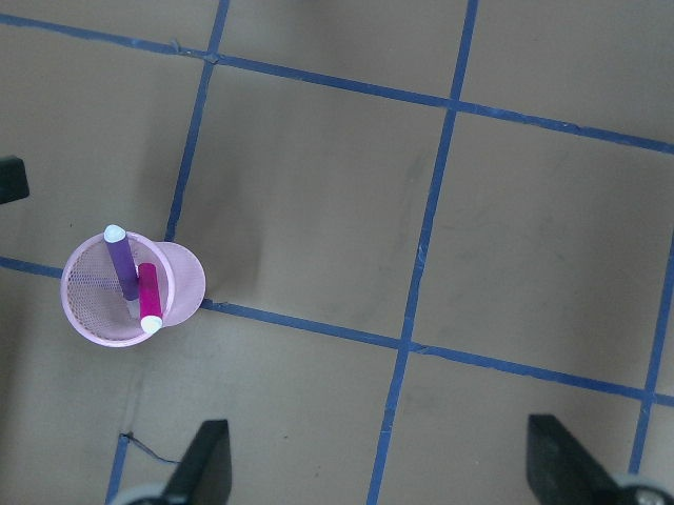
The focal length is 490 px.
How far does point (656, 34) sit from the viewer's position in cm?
47.8

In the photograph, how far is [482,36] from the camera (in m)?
0.481

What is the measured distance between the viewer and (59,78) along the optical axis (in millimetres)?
488

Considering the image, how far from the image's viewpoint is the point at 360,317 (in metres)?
0.476

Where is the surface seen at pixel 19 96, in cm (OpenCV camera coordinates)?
(-32.0, -15.7, 48.8)

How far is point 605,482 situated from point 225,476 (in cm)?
9.8

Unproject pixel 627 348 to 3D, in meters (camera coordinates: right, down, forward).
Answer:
(0.277, 0.093, 0.470)

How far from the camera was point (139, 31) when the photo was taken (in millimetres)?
488

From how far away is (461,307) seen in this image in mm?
474

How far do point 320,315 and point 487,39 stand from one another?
0.316 meters

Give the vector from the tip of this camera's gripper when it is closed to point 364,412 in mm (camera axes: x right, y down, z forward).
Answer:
(13, 97, 313)

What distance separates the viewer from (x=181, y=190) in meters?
0.483

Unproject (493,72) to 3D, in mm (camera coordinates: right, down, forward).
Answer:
(151, -177, 480)

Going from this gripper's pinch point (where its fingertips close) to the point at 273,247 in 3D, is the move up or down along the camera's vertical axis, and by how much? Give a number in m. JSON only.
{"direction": "up", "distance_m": 0.062}

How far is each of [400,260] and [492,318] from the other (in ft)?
0.342

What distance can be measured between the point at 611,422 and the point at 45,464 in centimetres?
55.0

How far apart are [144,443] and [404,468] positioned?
25.3cm

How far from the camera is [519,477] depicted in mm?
468

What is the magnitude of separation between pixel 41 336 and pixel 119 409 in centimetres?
10.6

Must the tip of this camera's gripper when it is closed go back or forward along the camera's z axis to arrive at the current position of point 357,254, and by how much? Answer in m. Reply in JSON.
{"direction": "forward", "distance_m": 0.317}

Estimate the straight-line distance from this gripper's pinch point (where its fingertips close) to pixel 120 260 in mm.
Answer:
287

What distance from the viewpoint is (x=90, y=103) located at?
487 mm
